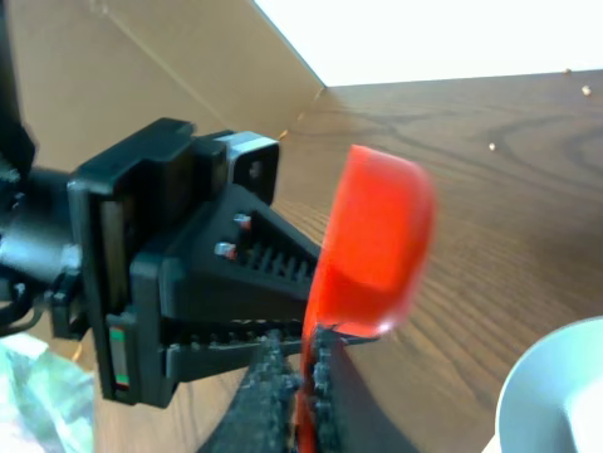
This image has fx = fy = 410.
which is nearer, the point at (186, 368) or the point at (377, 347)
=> The point at (186, 368).
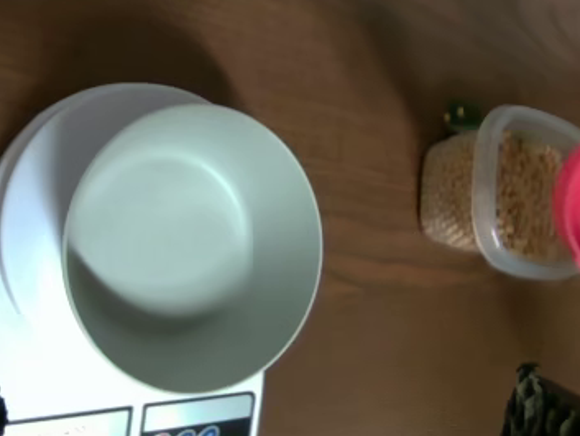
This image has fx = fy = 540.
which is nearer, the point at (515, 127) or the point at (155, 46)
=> The point at (155, 46).
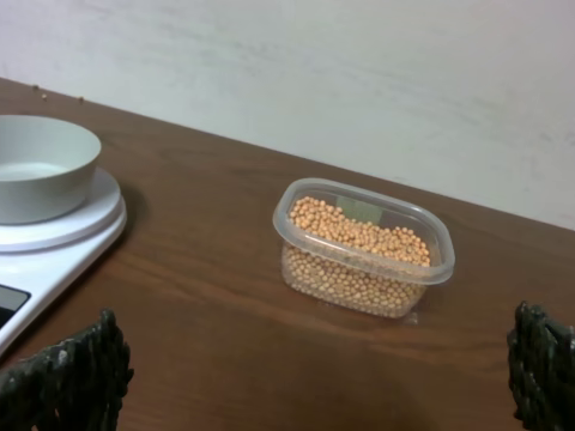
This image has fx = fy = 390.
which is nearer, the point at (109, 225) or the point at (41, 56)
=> The point at (109, 225).
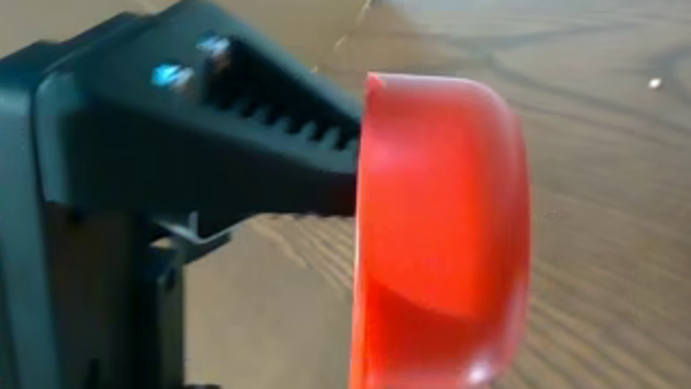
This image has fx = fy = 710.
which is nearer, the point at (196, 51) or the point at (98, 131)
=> The point at (98, 131).
